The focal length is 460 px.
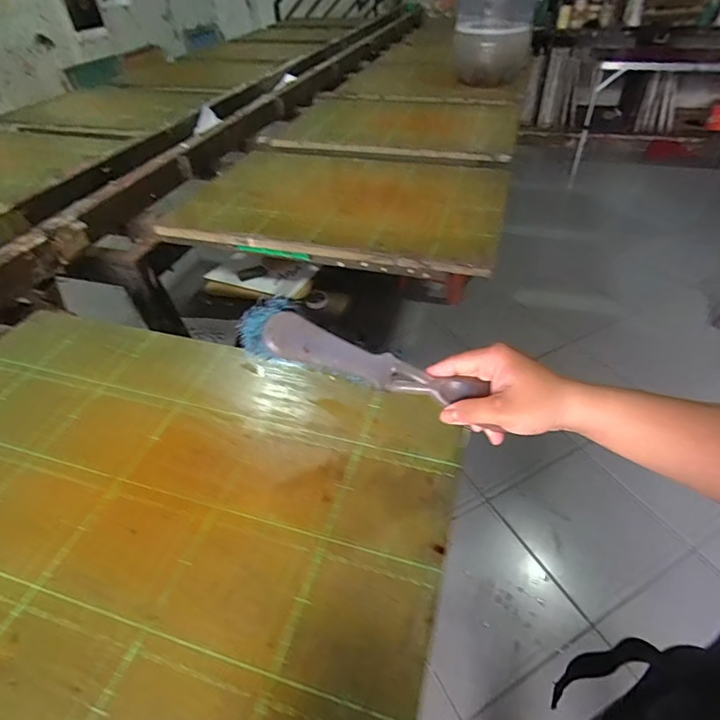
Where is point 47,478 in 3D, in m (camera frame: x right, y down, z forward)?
(-0.293, 0.111, 0.429)

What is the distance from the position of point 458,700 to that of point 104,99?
6.333ft

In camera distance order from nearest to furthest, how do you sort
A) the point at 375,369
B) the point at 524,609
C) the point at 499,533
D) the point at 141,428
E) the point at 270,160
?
the point at 375,369, the point at 141,428, the point at 270,160, the point at 524,609, the point at 499,533

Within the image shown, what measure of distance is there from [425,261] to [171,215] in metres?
0.49

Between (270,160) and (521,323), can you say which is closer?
(270,160)

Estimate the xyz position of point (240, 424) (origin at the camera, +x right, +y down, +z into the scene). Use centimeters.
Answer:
(-12.4, 6.8, 47.5)

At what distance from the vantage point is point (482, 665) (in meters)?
1.09

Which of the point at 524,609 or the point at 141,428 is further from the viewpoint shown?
the point at 524,609

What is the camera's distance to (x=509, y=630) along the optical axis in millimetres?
1141

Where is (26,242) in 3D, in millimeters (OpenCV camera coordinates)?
(-505, -177, 690)

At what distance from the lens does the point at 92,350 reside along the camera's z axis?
56.1 centimetres

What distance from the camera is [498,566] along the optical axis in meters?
1.26

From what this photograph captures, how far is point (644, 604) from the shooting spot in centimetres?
116.8

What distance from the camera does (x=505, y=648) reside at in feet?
3.66

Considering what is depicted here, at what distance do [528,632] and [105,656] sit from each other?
1114 millimetres

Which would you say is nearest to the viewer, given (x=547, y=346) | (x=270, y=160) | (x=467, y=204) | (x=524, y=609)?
(x=467, y=204)

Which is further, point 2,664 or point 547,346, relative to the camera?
point 547,346

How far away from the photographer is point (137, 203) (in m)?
0.90

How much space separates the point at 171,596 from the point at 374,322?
1752 millimetres

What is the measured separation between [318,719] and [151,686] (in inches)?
4.57

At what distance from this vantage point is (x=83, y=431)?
471 millimetres

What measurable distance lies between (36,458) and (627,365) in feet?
6.13

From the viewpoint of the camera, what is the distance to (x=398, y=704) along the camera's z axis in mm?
297
